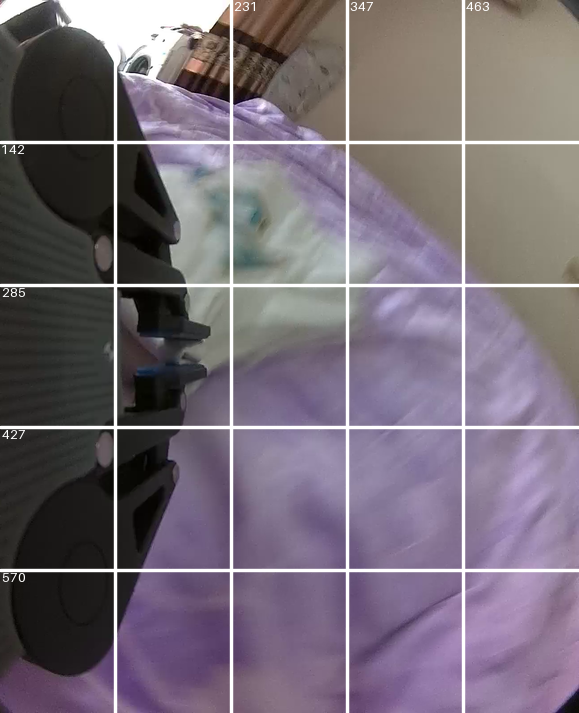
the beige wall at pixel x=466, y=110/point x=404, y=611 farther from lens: The beige wall at pixel x=466, y=110
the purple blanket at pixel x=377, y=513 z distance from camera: 8 in
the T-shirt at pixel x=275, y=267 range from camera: 14 in
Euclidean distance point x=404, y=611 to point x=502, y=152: 78 in
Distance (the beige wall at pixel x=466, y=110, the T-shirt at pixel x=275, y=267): 73 in
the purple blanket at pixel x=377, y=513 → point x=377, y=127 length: 81 in
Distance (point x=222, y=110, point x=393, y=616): 39 in
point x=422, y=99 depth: 54 in
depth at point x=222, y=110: 27 in
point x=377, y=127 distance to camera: 62 in
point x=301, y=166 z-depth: 27 in
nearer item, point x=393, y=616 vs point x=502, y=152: Point x=393, y=616
